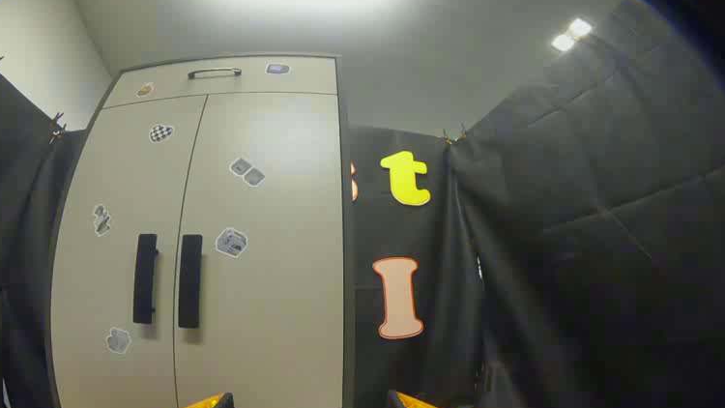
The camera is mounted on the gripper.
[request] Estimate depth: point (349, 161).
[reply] 525 mm
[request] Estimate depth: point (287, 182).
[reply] 488 mm
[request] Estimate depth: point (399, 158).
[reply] 1344 mm
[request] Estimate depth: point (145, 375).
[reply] 309 mm
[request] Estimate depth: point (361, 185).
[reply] 1240 mm
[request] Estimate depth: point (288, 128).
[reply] 537 mm
